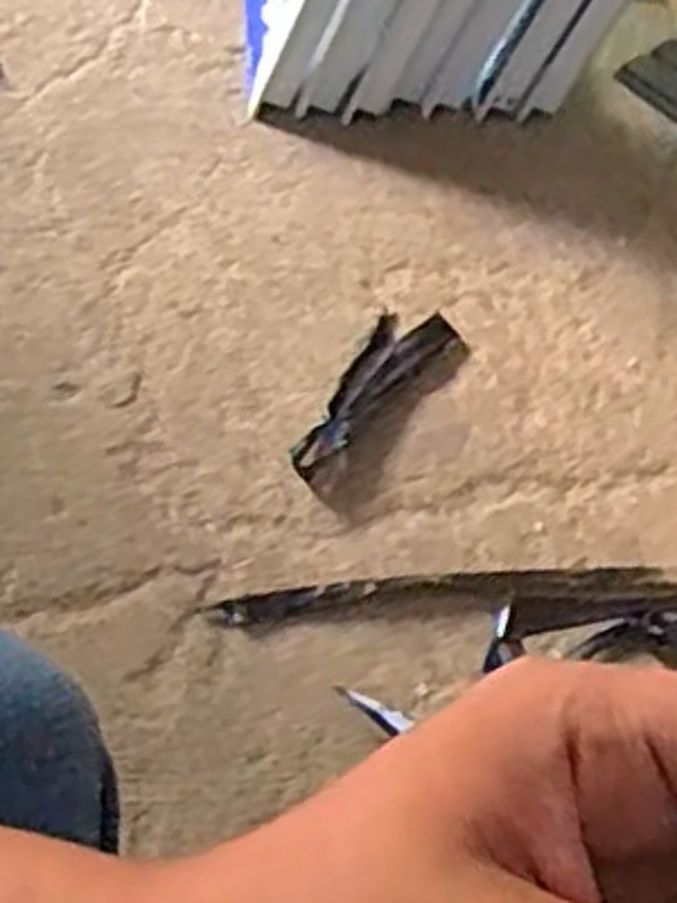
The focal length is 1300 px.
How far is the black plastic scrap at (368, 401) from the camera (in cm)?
100.3
